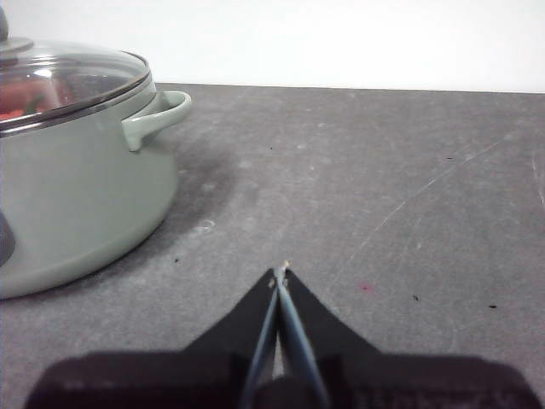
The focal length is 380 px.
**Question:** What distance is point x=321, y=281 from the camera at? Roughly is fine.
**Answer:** 303 mm

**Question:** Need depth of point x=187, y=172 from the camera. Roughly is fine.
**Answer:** 471 mm

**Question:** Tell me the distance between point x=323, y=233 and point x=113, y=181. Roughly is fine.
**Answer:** 184 mm

